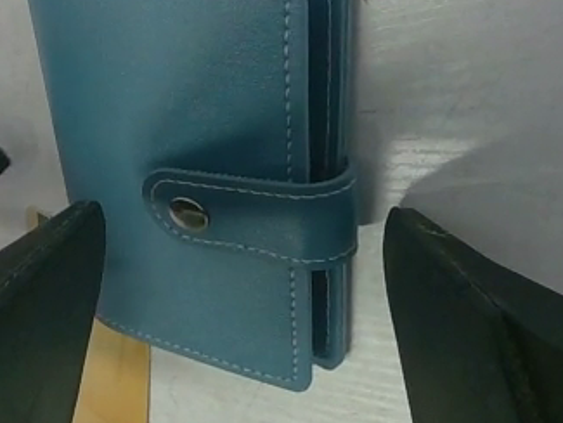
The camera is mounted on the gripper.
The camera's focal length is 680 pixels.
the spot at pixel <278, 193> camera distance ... 0.140 metres.
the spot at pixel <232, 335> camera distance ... 0.173 metres.
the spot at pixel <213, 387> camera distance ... 0.221 metres.
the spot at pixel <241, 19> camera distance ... 0.127 metres.
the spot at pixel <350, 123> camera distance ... 0.146 metres.
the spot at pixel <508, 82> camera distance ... 0.125 metres.
